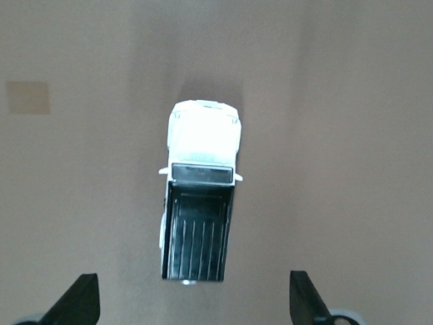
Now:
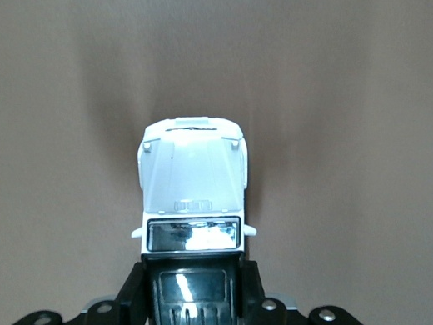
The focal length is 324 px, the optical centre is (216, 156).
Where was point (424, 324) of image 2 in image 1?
out of view
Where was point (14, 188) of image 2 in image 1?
hidden
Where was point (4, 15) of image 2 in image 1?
[103, 224]
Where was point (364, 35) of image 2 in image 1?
[307, 256]
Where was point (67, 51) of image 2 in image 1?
[135, 246]
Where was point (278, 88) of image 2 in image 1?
[255, 278]
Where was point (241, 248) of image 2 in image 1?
moved
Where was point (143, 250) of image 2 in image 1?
moved
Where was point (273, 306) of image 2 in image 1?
on the gripper
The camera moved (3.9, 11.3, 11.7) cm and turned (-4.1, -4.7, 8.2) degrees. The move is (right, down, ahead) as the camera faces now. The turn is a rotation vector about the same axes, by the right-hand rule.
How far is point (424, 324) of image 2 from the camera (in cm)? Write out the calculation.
Match in image 1: out of view, so can't triangulate
Depth ≈ 21.1 cm
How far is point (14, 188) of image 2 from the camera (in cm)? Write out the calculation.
Match in image 1: hidden, so can't triangulate
Depth ≈ 17.5 cm
